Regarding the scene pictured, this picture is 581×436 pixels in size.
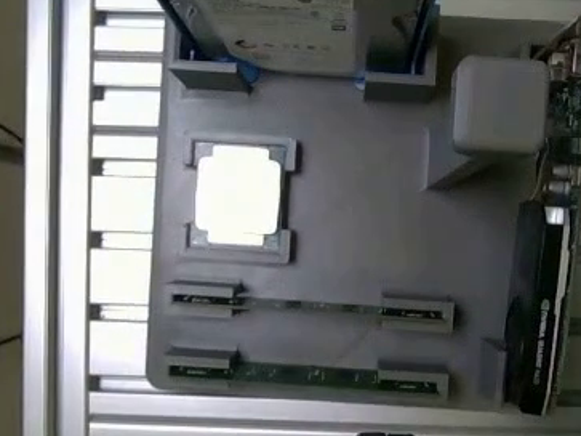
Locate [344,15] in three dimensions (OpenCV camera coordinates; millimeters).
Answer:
(22, -79, 253)

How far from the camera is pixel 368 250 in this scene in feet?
1.087

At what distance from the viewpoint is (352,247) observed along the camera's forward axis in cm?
33.2

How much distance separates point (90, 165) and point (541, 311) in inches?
9.70

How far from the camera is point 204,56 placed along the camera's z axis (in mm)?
322

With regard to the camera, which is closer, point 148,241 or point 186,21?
point 186,21

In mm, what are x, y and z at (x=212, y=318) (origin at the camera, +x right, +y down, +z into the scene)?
(-42, 54, 338)

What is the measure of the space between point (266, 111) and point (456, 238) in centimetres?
12.0

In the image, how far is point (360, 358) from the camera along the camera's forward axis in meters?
0.330

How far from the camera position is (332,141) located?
0.336 metres

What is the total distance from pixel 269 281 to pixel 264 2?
145 millimetres

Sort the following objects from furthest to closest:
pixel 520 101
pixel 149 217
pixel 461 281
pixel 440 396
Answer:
pixel 149 217 → pixel 461 281 → pixel 440 396 → pixel 520 101

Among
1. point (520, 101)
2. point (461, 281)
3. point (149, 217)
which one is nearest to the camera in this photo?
point (520, 101)

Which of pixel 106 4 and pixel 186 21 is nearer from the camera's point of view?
pixel 186 21

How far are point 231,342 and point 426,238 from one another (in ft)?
0.387

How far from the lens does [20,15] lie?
4.174 feet

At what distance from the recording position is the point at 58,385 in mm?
359

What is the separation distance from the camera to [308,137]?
1.106 ft

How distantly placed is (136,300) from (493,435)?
0.209 metres

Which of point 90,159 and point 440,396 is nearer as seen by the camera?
point 440,396

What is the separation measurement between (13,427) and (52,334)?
102.2 centimetres

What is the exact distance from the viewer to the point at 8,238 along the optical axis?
4.074 feet

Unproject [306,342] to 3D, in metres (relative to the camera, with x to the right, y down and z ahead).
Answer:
(0.009, 0.066, 0.333)
